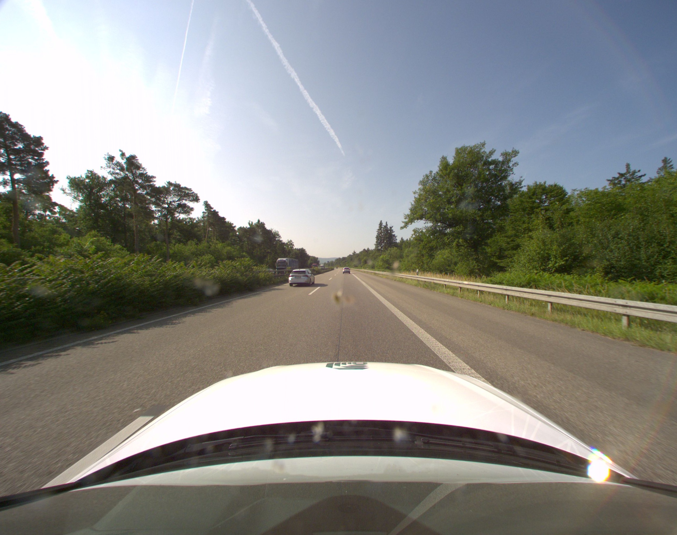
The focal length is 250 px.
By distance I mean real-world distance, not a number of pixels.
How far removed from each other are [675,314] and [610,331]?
3.16 feet

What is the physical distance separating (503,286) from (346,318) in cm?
645

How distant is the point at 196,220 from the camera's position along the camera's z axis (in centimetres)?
7874

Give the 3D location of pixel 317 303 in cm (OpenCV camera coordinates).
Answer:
(-114, 161, 1115)

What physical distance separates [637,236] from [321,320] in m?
15.7

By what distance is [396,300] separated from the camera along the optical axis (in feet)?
38.8

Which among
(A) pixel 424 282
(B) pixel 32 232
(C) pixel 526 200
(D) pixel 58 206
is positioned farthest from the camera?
(D) pixel 58 206

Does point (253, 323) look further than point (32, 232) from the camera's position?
No

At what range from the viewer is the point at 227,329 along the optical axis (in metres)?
6.55

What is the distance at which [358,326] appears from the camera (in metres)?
6.66

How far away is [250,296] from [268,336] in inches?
357

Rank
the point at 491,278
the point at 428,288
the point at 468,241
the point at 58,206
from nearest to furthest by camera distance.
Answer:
the point at 491,278
the point at 428,288
the point at 468,241
the point at 58,206

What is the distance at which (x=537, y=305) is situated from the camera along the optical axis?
860 cm

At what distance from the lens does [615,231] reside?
13.5 m

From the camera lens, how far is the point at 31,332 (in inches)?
211

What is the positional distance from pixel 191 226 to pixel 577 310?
286ft

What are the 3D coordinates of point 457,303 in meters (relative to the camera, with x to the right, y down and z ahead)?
(4.76, 1.54, 10.52)

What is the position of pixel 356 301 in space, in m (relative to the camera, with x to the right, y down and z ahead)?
(0.61, 1.58, 11.41)

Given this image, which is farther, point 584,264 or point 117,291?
point 584,264

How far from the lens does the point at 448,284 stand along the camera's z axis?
46.3 feet

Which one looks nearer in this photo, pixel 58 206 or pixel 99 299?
pixel 99 299

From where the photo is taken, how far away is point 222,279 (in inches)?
532

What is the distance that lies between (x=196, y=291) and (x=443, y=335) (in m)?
10.1
